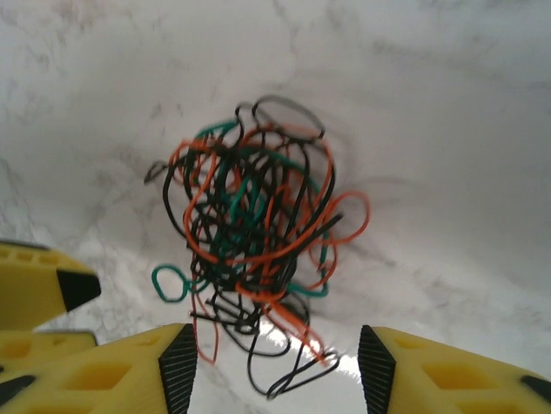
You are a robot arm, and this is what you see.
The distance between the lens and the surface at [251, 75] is 21.9 cm.
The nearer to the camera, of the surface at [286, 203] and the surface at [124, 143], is the surface at [286, 203].
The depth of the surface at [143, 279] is 26.3 cm.
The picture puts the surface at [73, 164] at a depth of 31.7 cm.
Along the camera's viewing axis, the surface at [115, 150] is 28.6 cm out.
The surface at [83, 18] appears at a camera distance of 31.8 cm.
